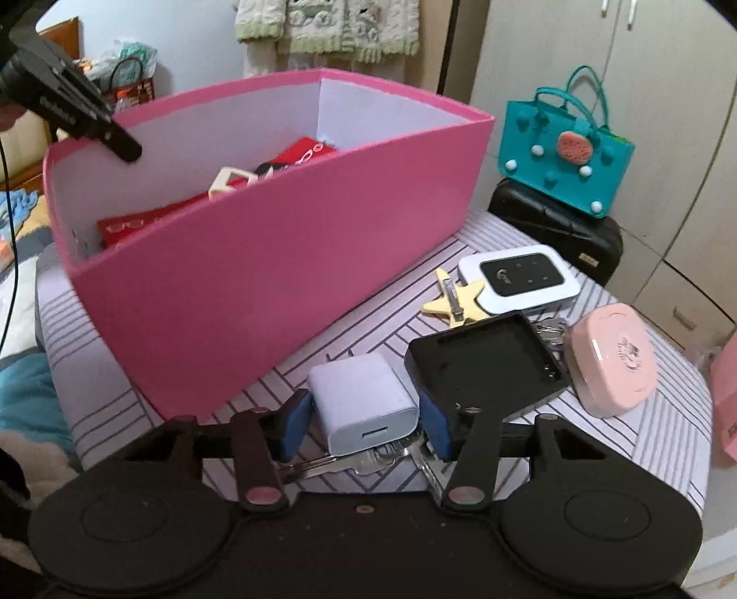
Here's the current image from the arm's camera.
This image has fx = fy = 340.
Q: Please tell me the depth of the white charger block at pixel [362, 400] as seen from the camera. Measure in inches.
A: Roughly 5.1in from the viewpoint.
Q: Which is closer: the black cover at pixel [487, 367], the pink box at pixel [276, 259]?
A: The pink box, I think.
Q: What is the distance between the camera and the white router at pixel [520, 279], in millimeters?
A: Roughly 240mm from the viewpoint.
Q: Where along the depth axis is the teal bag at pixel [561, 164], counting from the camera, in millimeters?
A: I'd say 626mm.
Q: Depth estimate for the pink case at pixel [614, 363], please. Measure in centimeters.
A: Roughly 17.2cm from the viewpoint.
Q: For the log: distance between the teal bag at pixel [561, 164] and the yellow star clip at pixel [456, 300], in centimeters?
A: About 65.7cm apart.
